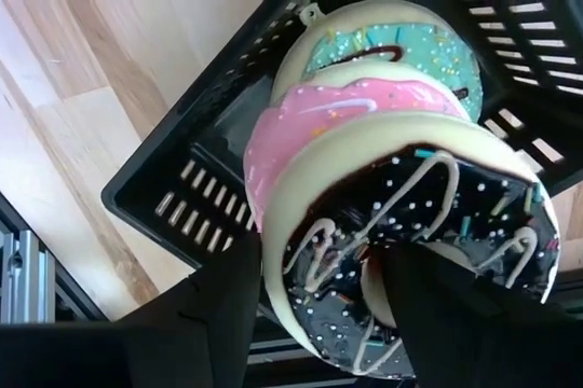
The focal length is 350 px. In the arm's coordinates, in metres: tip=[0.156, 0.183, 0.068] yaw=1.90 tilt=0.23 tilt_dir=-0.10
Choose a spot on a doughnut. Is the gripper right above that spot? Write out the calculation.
Doughnut: pixel (384, 30)
Where the gripper would land: (329, 251)
Gap right in the picture ≈ 0.012 m
Gap up in the picture ≈ 0.059 m
Picture right, in the arm's axes = (cos(yaw), sin(yaw)) = (cos(1.90), sin(1.90)) = (-0.323, 0.946)
Picture up, in the arm's axes = (-sin(yaw), cos(yaw)) = (-0.946, -0.323)
Move = gap right × picture right + gap up × picture up = 0.012 × (-0.323, 0.946) + 0.059 × (-0.946, -0.323) = (-0.060, -0.008) m
Target = tip + move = (0.156, 0.183) + (-0.060, -0.008) = (0.096, 0.175) m
Length of the move = √((-0.060)² + (-0.008)²) = 0.061 m
Lined up (within 0.02 m)? 0.061 ≥ 0.02, so no
